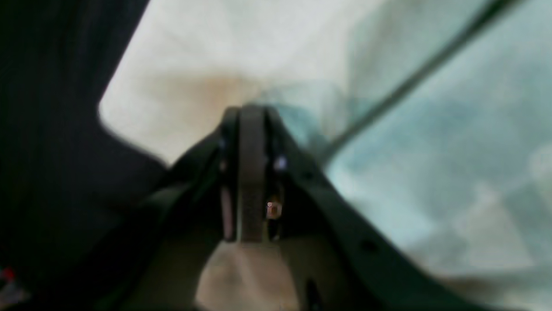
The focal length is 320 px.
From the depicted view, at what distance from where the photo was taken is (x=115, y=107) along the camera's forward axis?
6.24 inches

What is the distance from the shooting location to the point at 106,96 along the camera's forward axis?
15.7cm

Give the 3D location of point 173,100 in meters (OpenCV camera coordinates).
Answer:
(-0.045, -0.024, 0.133)

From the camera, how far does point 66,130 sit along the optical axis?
8.19 inches

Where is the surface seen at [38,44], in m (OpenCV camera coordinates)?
(-0.134, -0.062, 0.164)

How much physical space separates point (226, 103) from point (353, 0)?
58 mm

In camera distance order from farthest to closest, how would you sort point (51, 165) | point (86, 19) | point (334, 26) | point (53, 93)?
point (51, 165), point (53, 93), point (86, 19), point (334, 26)

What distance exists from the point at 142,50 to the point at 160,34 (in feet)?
0.049

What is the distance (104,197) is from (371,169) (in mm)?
218

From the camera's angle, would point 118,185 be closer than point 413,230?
No

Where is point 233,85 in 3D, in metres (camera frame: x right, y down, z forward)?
(-0.016, -0.026, 0.113)

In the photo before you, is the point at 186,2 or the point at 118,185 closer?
the point at 186,2

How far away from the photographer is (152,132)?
0.507 ft

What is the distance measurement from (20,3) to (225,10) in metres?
0.134

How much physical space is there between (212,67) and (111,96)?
7.4cm

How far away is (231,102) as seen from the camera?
11.8cm

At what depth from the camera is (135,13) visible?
0.115 metres

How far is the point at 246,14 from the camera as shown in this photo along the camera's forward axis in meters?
0.095

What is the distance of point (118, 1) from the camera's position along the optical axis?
0.116 meters

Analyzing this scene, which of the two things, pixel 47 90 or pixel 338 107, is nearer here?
pixel 338 107

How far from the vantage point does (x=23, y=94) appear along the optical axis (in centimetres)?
21.0

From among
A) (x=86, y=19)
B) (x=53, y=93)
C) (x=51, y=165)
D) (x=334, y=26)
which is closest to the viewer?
(x=334, y=26)
